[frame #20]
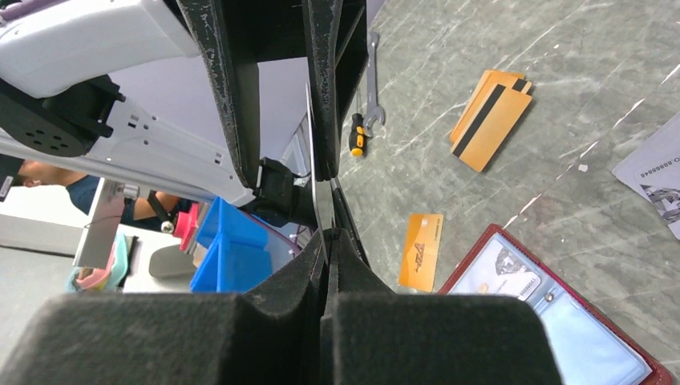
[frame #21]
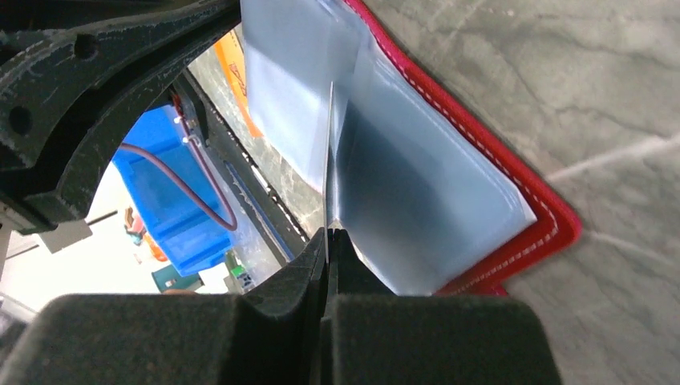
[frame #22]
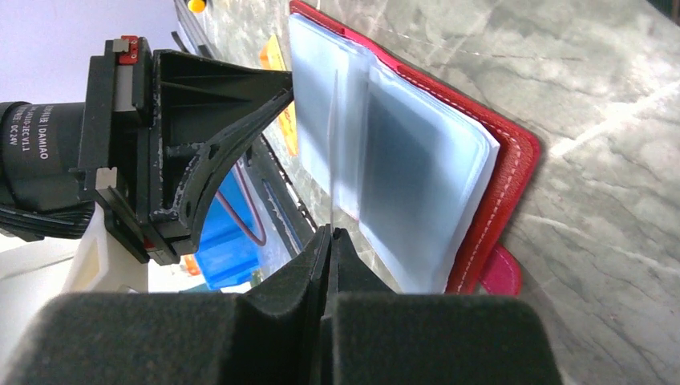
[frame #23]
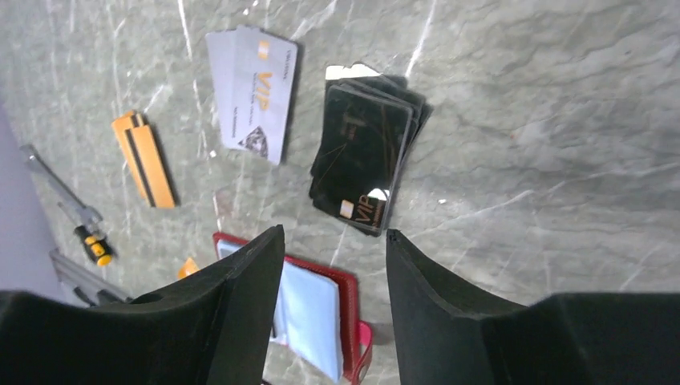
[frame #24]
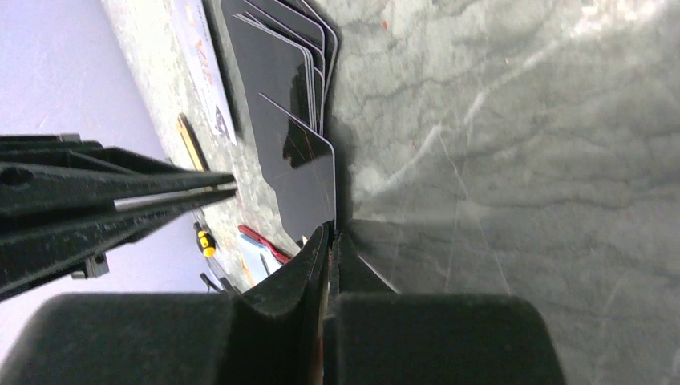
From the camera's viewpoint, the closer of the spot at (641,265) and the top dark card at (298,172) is the spot at (641,265).
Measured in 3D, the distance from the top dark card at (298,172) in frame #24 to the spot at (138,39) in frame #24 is 41.1 cm.
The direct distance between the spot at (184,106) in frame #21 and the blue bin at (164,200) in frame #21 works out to 22.2 cm.
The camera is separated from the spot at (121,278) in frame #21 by 277.8 cm.
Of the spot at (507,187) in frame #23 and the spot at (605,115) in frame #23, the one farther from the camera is the spot at (507,187) in frame #23.
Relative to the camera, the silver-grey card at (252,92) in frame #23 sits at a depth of 24.6 cm.
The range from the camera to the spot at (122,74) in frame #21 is 13.2 cm.
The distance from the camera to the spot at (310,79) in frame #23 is 22.3 cm.
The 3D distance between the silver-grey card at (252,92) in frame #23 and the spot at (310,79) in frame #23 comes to 4.9 cm.
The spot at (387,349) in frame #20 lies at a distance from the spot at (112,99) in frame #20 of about 44.7 cm.
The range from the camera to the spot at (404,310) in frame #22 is 3.2 cm.
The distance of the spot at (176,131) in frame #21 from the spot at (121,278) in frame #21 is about 279.6 cm.
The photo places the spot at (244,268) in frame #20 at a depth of 69.0 cm.
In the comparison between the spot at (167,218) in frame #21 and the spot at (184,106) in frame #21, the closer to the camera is the spot at (184,106) in frame #21.
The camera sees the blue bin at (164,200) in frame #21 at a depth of 54.9 cm.
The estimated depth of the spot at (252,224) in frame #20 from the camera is 76.6 cm.
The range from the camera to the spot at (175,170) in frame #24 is 18.3 cm.
